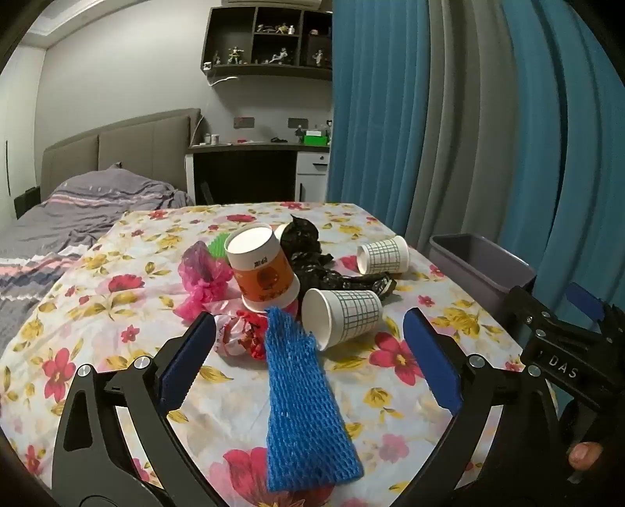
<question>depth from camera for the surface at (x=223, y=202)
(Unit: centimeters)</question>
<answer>175.1</answer>
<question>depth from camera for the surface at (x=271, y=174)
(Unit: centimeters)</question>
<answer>163.0</answer>
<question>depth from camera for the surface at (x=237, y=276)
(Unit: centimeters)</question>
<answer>24.3</answer>
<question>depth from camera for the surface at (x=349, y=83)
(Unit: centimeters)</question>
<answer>109.8</answer>
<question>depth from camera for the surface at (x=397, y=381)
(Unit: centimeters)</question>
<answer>21.5</answer>
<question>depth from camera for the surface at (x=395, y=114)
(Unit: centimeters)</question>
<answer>76.0</answer>
